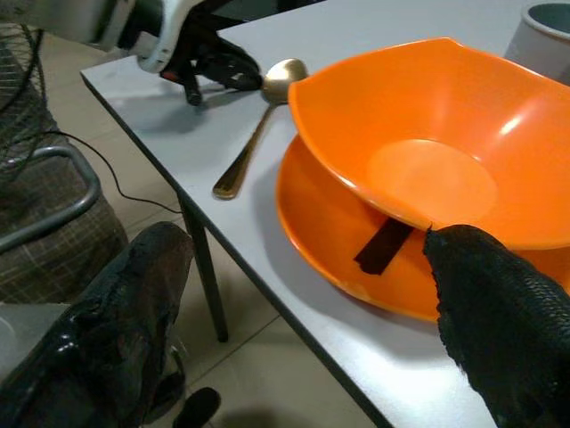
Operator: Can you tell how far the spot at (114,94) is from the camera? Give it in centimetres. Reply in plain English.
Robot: The spot at (114,94) sits 35.9 cm from the camera.
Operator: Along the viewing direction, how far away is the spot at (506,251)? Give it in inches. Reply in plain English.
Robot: The depth of the spot at (506,251) is 3.0 in.
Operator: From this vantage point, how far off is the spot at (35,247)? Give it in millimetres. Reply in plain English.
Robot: The spot at (35,247) lies at roughly 550 mm from the camera.
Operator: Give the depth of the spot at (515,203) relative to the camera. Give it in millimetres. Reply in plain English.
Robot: The spot at (515,203) has a depth from the camera of 227 mm.
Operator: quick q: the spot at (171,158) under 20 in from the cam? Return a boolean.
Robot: true
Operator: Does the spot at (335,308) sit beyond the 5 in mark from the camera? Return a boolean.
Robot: true
